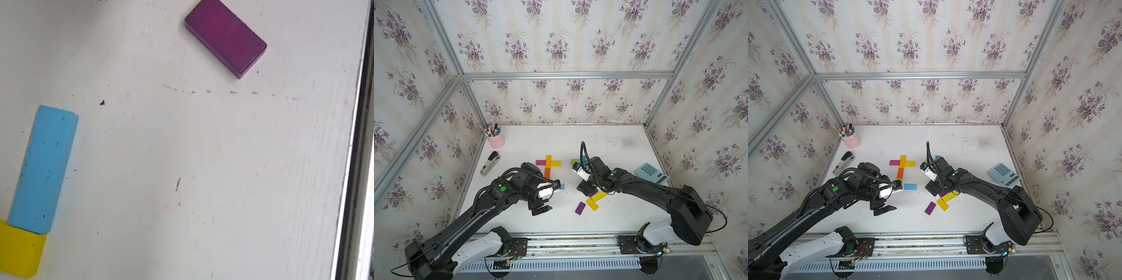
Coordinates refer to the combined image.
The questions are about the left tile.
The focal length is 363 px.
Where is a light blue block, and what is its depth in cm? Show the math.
Location: (43, 170)
Opposite edges: (23, 164), (64, 175)
Size in the image = √((64 - 23)² + (175 - 164)²) = 42 px
Actual size ≈ 3.2 cm
Depth = focal length × actual size / size in the image = 363 × 3.2 / 42 = 27.7 cm
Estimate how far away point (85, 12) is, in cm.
29.9
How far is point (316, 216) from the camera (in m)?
0.26
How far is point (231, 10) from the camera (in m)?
0.29
